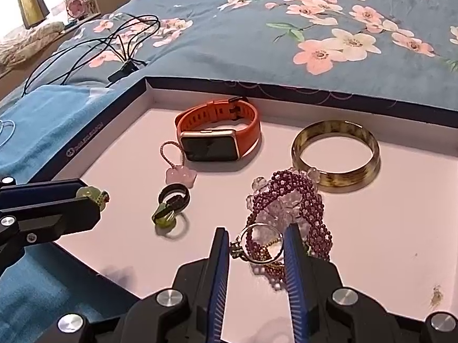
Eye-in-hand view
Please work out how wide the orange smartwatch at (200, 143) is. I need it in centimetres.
6.1 centimetres
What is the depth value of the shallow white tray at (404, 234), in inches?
6.7 inches
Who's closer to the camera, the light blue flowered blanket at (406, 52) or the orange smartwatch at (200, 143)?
the orange smartwatch
